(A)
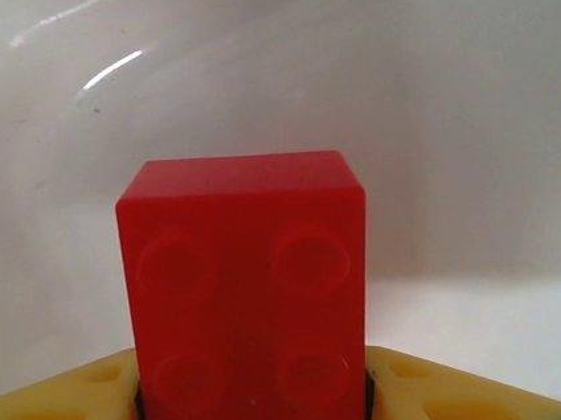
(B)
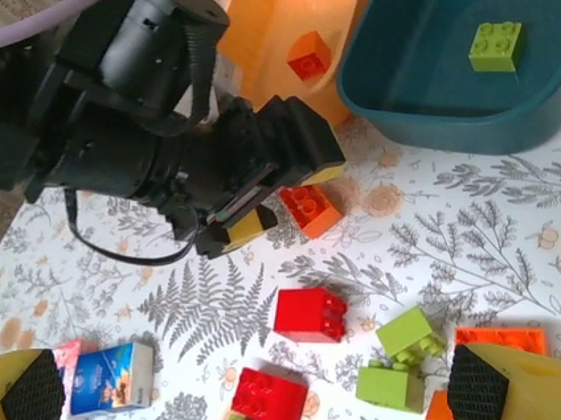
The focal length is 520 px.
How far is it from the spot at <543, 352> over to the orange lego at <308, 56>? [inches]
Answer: About 12.4 inches
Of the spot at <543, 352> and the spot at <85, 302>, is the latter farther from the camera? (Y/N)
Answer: Y
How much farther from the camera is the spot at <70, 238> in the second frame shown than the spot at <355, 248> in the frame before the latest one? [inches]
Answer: 21.7 inches
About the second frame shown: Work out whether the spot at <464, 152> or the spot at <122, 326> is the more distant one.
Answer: The spot at <122, 326>
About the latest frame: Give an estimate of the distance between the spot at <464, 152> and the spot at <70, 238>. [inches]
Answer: About 18.3 inches
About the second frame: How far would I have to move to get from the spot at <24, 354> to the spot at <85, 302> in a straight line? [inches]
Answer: About 19.9 inches
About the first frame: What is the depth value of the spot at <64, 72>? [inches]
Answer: About 4.2 inches
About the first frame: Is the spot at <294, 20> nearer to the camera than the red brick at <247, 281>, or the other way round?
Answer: The red brick at <247, 281>
